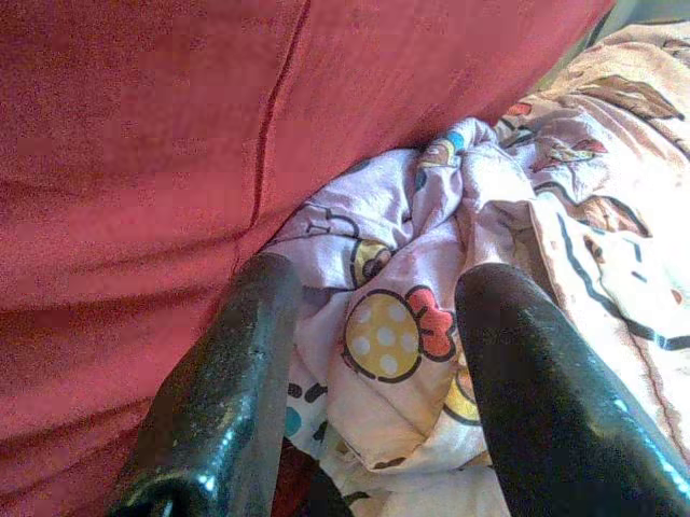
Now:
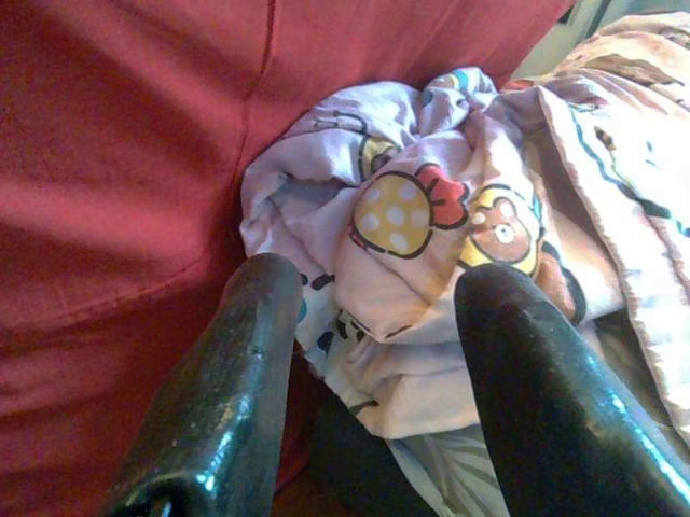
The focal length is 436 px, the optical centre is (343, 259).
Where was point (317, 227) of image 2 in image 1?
[310, 337]
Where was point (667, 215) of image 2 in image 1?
[650, 336]
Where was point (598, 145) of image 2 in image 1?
[587, 258]
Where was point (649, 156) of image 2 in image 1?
[636, 267]
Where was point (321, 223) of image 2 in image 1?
[314, 333]
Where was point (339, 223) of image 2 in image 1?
[332, 331]
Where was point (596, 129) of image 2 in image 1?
[586, 239]
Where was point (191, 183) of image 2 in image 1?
[186, 319]
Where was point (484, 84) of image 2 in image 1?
[480, 132]
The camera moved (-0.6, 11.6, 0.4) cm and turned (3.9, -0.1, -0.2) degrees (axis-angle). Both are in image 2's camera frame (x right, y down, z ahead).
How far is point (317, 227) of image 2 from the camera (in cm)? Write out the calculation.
Same point in image 1: (310, 337)
Lens distortion: small
Without the rotation = (310, 337) rotated by (-3.9, 0.1, 0.2) degrees = (310, 368)
Parallax in y = 368 - 227 = 141 px
Pixels from centre = 368 - 259 = 109 px
Depth = (focal length × move down - pixels from centre × move ahead) / parallax = (436 × 11.6 - 109 × 0.4) / 141 = (5057.6 - 43.6) / 141 = 5014 / 141 = 35.6 cm
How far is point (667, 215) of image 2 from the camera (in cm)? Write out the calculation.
Same point in image 1: (650, 336)
Lens distortion: small
Without the rotation = (650, 336) rotated by (-3.9, 0.1, 0.2) degrees = (655, 368)
Parallax in y = 368 - 215 = 153 px
Pixels from centre = 368 - 259 = 109 px
Depth = (focal length × move down - pixels from centre × move ahead) / parallax = (436 × 11.6 - 109 × 0.4) / 153 = (5057.6 - 43.6) / 153 = 5014 / 153 = 32.8 cm
